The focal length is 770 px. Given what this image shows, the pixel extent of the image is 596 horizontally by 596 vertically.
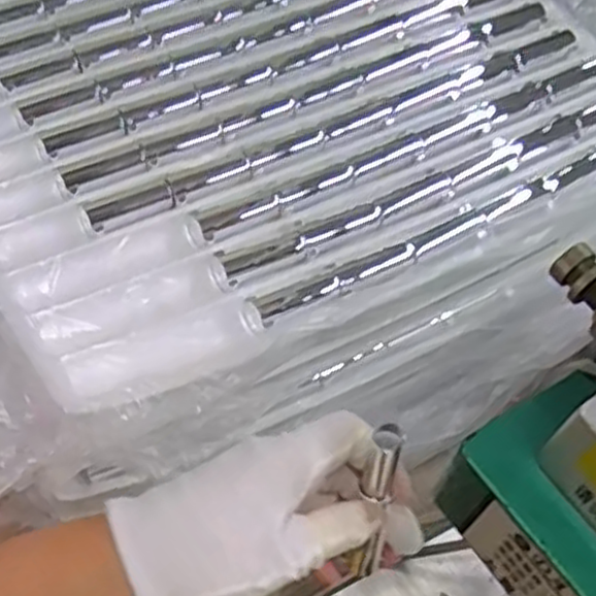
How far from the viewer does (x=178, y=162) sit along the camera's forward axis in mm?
440

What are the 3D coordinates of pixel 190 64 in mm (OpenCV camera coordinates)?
(-67, -138, 491)

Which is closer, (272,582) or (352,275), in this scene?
(272,582)

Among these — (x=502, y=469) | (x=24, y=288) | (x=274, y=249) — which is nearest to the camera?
(x=502, y=469)

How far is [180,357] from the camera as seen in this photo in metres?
0.369

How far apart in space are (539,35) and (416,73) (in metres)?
0.091

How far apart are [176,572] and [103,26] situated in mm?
351

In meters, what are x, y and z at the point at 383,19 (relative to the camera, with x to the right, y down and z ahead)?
(0.051, -0.174, 0.540)

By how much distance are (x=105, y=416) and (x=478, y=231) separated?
0.762 feet

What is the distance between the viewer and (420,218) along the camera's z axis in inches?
17.83

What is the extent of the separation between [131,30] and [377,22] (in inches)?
6.17

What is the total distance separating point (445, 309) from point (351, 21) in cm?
19.8

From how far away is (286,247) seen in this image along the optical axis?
422 mm

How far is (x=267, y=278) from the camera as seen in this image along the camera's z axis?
40.9 centimetres

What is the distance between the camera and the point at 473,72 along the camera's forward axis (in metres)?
0.522

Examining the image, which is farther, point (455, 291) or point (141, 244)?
point (455, 291)

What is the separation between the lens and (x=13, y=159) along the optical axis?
430mm

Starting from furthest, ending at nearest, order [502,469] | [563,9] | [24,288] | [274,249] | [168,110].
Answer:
[563,9], [168,110], [274,249], [24,288], [502,469]

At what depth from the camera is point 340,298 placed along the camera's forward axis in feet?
1.345

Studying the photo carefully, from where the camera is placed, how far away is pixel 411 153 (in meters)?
0.478

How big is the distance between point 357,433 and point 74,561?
0.132 m

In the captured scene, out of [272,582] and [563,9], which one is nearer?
[272,582]

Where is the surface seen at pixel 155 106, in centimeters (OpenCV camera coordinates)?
(-8.4, -10.8, 46.5)
